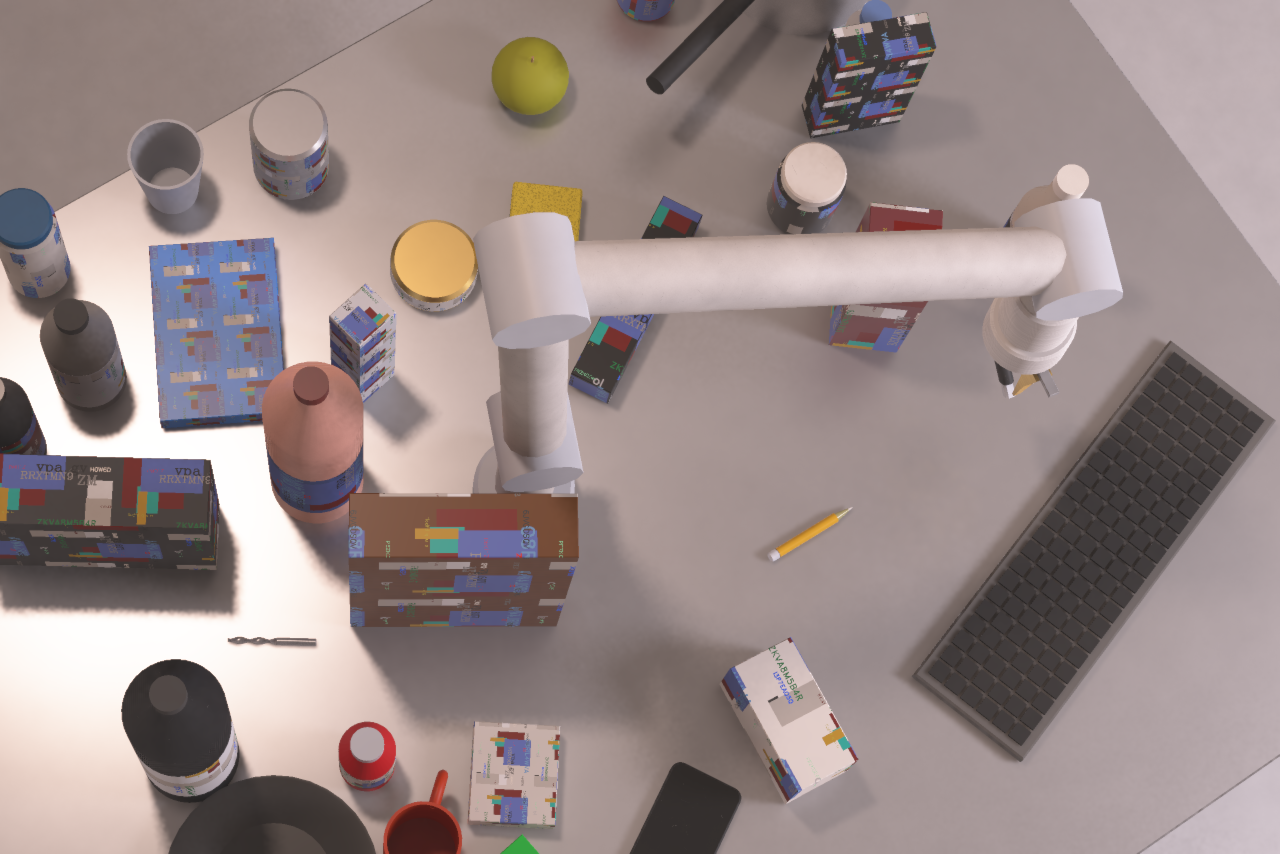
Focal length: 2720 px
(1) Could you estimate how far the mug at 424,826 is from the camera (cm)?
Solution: ~250 centimeters
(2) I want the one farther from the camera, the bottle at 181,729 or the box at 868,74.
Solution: the box
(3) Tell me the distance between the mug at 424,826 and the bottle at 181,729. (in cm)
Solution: ~34 centimeters
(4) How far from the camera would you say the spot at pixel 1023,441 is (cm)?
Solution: ~266 centimeters
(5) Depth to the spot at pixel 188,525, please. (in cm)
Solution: ~240 centimeters
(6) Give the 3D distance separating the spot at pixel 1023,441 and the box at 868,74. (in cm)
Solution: ~39 centimeters
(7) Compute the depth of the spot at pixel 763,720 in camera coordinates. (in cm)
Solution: ~248 centimeters
